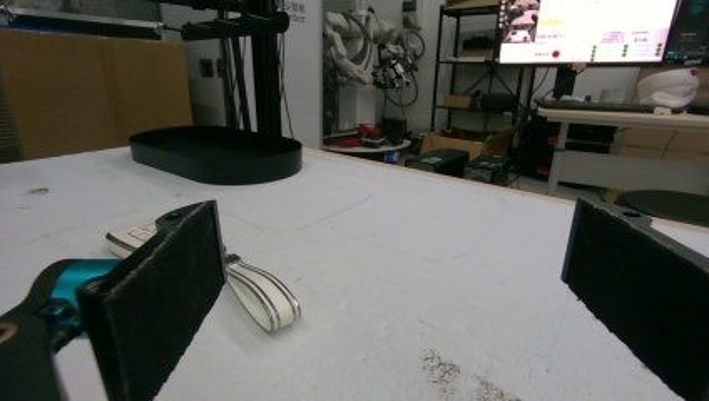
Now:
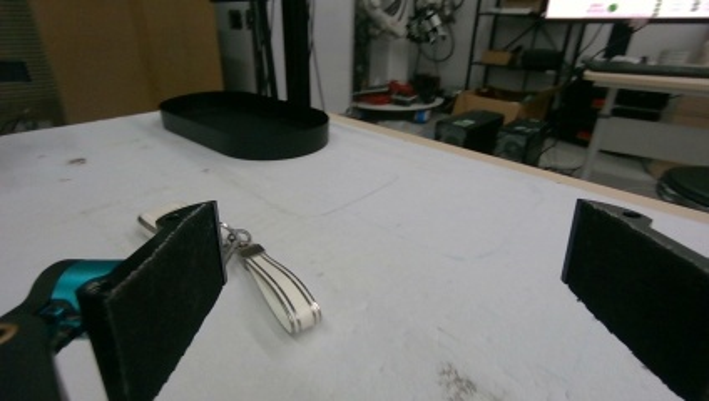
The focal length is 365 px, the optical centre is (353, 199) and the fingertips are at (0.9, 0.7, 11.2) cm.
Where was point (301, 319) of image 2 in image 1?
[281, 316]
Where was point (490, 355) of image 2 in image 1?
[471, 340]
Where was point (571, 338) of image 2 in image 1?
[546, 322]
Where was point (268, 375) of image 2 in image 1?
[247, 371]
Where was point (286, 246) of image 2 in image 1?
[263, 256]
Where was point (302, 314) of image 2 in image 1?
[282, 311]
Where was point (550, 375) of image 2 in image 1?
[530, 353]
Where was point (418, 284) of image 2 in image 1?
[397, 284]
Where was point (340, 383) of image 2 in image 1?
[323, 374]
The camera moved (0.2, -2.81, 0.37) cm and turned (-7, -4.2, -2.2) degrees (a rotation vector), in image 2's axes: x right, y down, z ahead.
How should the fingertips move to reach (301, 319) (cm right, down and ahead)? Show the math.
In image 1: (281, 316)
Lens distortion: small
With the camera's turn undone = (281, 316) rotated by (7, 4.2, 2.2) degrees = (307, 265)
Disparity in y = 265 - 319 = -54 px
Pixels from centre = 265 - 199 = 66 px
Depth = (focal length * move down - pixels from centre * move ahead) / disparity = (365 * (-2.81) - 66 * 0.37) / (-54) = (-1025.65 - 24.42) / (-54) = -1050.07 / (-54) = 19.4 cm
Right of the camera = (x - centre x) * depth / focal length = (301 - 353) * 19.4 / 365 = -2.8 cm
Down from the camera = (y - centre y) * depth / focal length = (319 - 199) * 19.4 / 365 = 6.4 cm
Offset = (right, down, depth) - fingertips = (-2.8, 6.4, 19.4) - (0.9, 0.7, 11.2) = (-3.7, 5.7, 8.2) cm
Between the fingers? no
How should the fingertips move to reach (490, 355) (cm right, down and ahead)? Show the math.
In image 1: (471, 340)
Lens distortion: small
With the camera's turn undone = (471, 340) rotated by (7, 4.2, 2.2) degrees = (491, 299)
Disparity in y = 299 - 355 = -56 px
Pixels from centre = 299 - 199 = 100 px
Depth = (focal length * move down - pixels from centre * move ahead) / disparity = (365 * (-2.81) - 100 * 0.37) / (-56) = (-1025.65 - 37) / (-56) = -1062.65 / (-56) = 19.0 cm
Right of the camera = (x - centre x) * depth / focal length = (490 - 353) * 19.0 / 365 = 7.1 cm
Down from the camera = (y - centre y) * depth / focal length = (355 - 199) * 19.0 / 365 = 8.1 cm
Offset = (right, down, depth) - fingertips = (7.1, 8.1, 19.0) - (0.9, 0.7, 11.2) = (6.2, 7.4, 7.8) cm
Between the fingers? no
